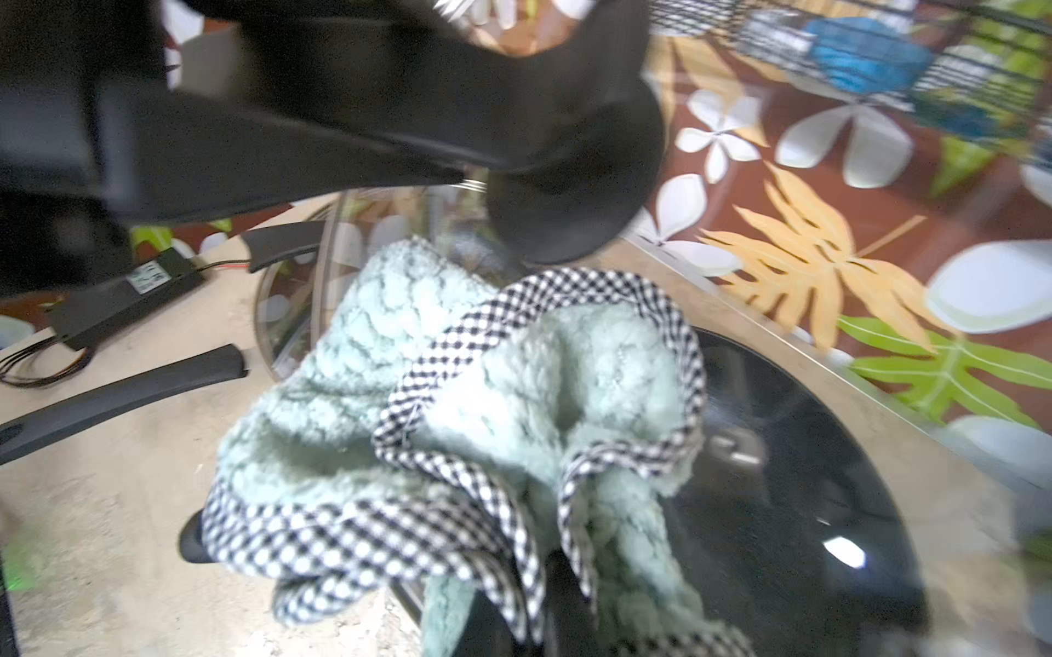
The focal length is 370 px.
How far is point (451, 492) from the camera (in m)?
0.070
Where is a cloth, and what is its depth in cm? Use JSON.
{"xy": [538, 384], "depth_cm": 7.9}
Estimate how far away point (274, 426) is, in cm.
8.1
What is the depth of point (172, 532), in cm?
32.8
